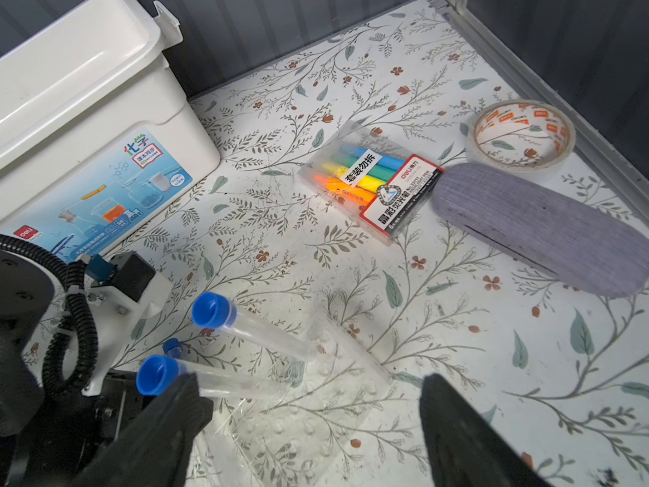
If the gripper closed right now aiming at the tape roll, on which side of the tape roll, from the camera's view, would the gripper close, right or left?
left
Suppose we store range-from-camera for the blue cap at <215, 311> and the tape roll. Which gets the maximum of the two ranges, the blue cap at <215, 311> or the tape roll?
the tape roll
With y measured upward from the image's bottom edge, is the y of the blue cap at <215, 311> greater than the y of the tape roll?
no
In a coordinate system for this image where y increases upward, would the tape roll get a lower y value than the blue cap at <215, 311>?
no
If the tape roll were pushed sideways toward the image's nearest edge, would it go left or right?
right
